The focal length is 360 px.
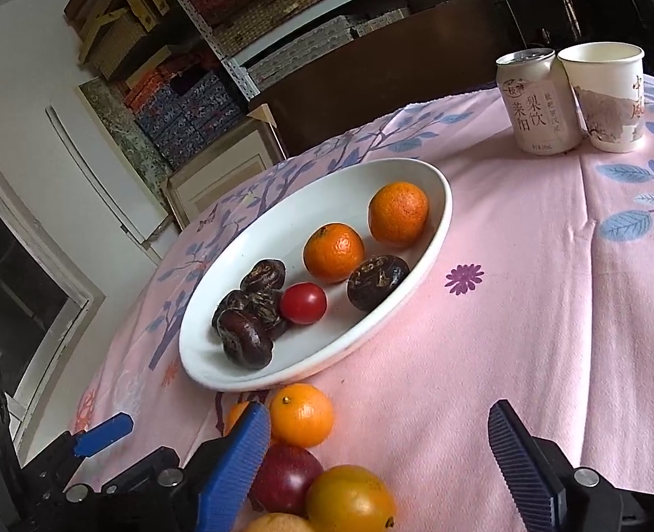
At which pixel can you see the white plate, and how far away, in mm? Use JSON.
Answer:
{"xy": [419, 173], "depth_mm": 287}

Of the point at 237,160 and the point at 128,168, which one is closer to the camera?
the point at 237,160

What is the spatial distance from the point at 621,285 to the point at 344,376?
169mm

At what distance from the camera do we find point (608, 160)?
21.0cm

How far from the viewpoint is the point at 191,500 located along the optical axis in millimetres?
66

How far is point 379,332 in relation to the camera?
220mm

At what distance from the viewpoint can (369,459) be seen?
0.16 meters

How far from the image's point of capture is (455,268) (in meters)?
0.22

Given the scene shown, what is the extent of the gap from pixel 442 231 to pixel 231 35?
124.0 centimetres

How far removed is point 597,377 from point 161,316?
0.50 m

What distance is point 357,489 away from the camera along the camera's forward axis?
0.402 ft

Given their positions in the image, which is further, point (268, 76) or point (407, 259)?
point (268, 76)

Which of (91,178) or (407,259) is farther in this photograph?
(91,178)

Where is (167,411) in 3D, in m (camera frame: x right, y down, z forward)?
(-0.155, 0.130, 0.294)

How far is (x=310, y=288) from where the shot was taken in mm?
243

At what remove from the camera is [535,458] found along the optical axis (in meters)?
0.07

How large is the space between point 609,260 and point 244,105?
1.40 m

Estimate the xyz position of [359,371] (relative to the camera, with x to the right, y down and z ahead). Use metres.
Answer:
(0.019, 0.063, 0.206)
